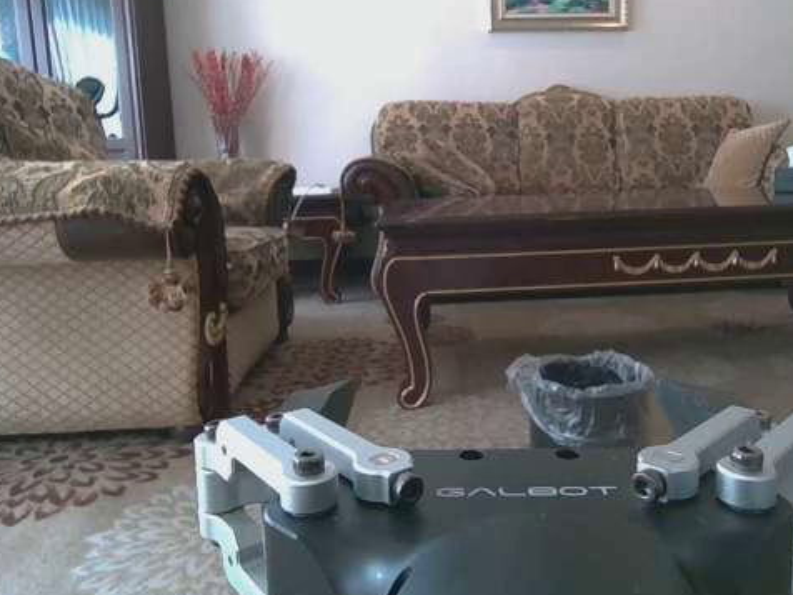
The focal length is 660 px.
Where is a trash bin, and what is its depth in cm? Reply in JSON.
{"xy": [585, 400], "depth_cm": 109.7}
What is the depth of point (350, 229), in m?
3.05
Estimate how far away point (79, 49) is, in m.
3.26
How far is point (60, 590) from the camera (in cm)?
103.8
